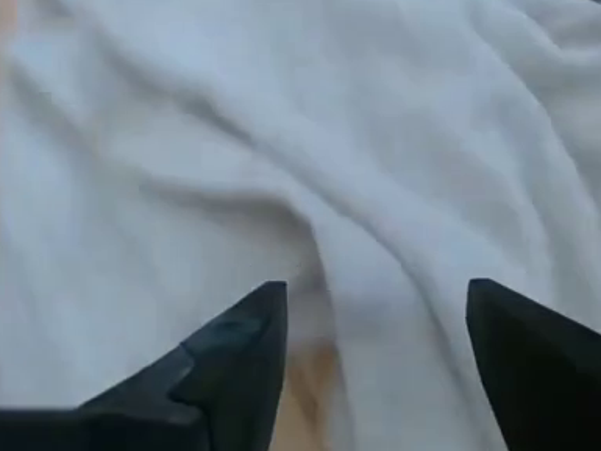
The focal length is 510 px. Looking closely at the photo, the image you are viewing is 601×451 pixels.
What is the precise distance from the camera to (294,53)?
24.6 cm

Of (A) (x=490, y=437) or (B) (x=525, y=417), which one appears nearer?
(B) (x=525, y=417)

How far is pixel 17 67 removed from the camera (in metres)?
0.218

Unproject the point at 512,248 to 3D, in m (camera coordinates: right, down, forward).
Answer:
(0.103, 0.011, 0.240)

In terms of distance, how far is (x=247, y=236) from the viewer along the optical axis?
0.236 metres

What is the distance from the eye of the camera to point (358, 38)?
247mm

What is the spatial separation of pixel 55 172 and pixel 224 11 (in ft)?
0.345

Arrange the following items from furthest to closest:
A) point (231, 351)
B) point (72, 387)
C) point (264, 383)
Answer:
1. point (72, 387)
2. point (264, 383)
3. point (231, 351)

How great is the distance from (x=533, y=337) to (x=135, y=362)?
18.4 centimetres

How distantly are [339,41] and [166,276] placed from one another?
0.139 metres

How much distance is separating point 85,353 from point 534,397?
0.624 ft

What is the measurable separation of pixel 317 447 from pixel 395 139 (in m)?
0.153

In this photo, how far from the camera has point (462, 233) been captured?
0.789 feet

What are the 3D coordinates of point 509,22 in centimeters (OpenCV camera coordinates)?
(10.7, -10.3, 25.2)

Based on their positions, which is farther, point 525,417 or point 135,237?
point 135,237

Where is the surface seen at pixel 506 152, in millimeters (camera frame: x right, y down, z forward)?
(102, -36, 245)

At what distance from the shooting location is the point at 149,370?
6.7 centimetres

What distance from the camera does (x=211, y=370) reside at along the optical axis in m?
0.067

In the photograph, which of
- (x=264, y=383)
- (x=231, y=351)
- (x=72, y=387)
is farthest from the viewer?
(x=72, y=387)

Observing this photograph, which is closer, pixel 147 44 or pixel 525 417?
pixel 525 417

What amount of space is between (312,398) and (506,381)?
0.550 ft

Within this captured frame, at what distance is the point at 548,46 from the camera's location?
0.252 meters

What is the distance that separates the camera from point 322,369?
24.5 centimetres
